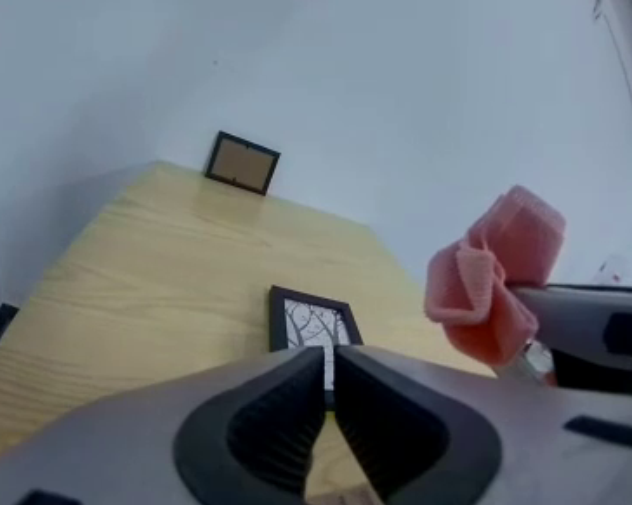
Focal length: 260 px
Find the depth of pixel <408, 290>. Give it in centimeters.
Maybe 51cm.
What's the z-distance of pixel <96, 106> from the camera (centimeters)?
Pixel <96, 106> sits about 42cm away.
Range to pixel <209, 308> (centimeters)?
Around 27cm.
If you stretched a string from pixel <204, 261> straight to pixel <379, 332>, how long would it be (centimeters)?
Straight line: 26cm.
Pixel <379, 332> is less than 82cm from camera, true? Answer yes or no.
Yes.
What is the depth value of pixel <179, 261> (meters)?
0.31m.
